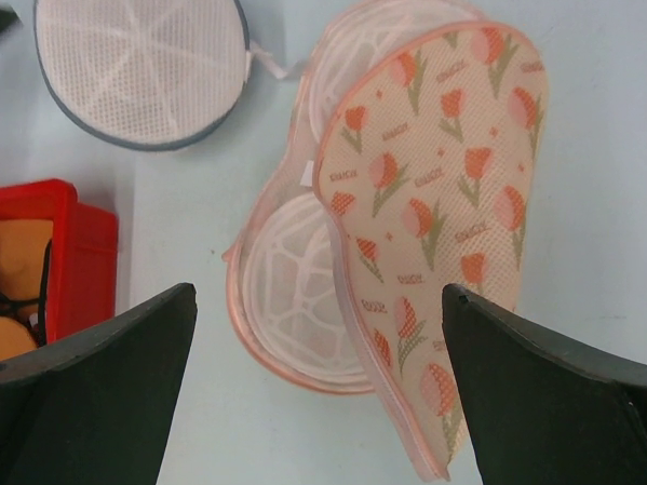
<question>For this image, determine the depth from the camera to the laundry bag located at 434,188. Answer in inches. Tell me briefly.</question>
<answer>Approximately 11.8 in.</answer>
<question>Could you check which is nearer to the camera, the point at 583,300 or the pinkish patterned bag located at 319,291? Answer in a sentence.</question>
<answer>It's the point at 583,300.</answer>
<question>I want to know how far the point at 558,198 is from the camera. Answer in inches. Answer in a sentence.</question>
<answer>The depth is 11.7 in.</answer>
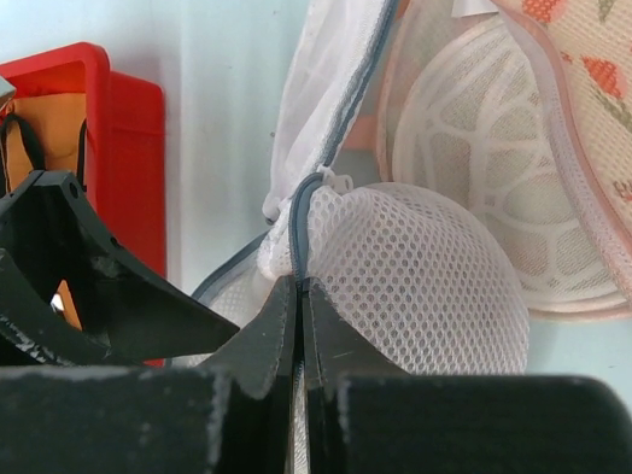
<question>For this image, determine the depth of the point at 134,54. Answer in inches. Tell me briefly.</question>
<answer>Approximately 16.6 in.</answer>
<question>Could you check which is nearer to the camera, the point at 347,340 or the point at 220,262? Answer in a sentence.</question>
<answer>It's the point at 347,340.</answer>
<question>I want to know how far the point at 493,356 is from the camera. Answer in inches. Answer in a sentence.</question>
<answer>The depth is 7.6 in.</answer>
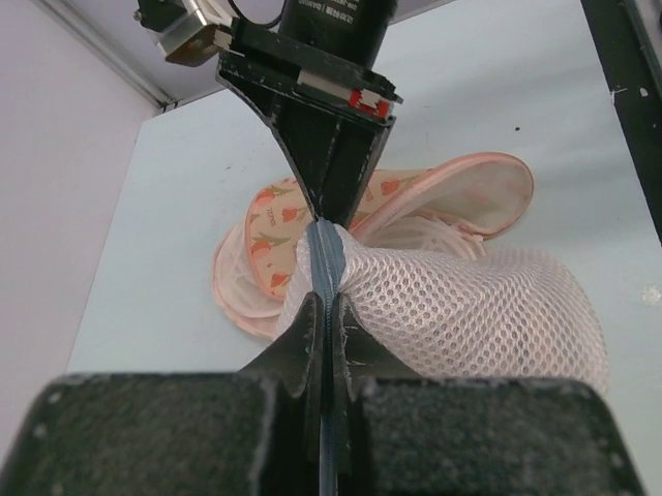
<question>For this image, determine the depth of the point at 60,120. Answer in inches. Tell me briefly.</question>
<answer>Approximately 23.6 in.</answer>
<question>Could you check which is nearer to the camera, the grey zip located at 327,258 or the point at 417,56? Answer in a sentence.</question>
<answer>It's the grey zip located at 327,258.</answer>
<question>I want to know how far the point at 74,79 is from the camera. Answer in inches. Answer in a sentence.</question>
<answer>The depth is 24.9 in.</answer>
